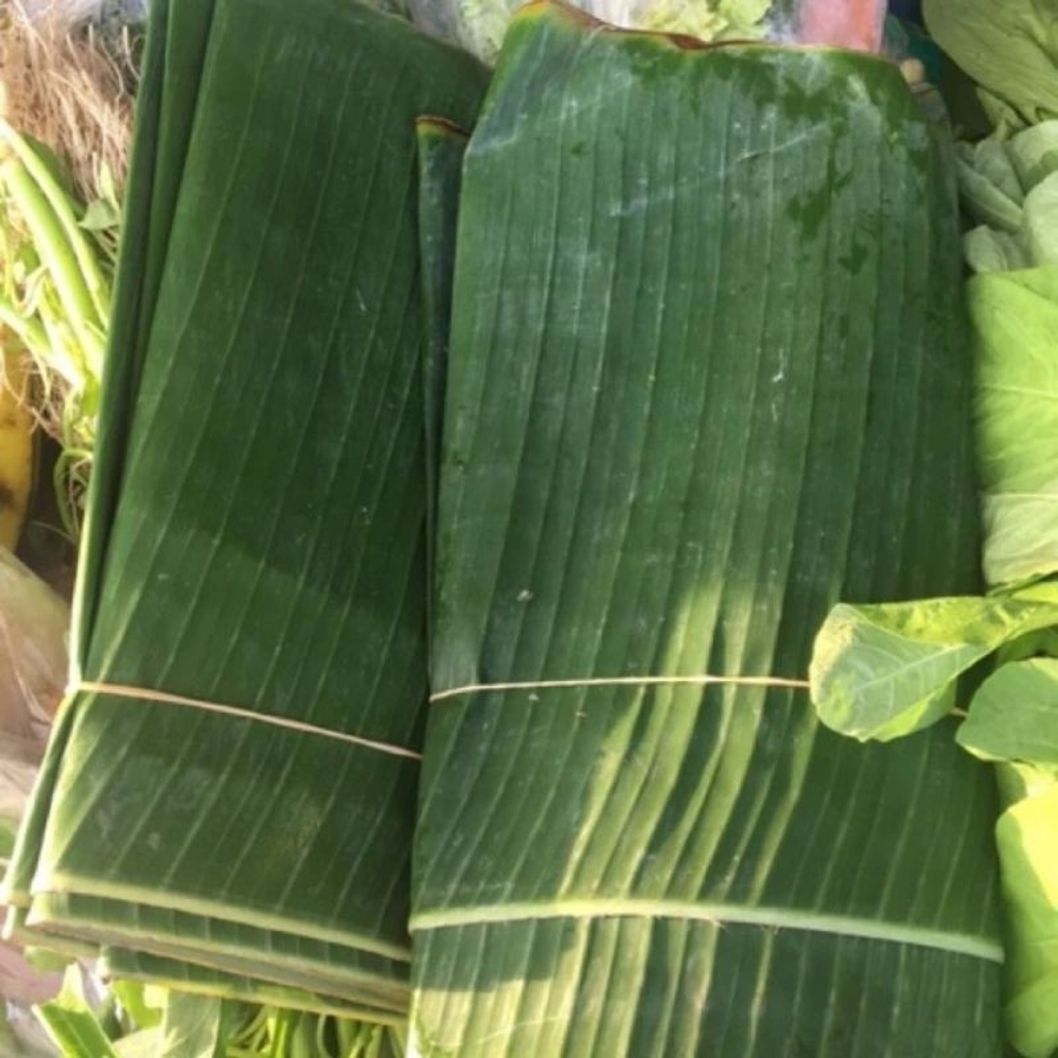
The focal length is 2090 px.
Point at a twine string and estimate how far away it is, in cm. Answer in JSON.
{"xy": [623, 683], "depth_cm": 89.9}
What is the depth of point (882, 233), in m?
0.93
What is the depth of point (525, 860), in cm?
88.0
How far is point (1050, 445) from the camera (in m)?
0.91
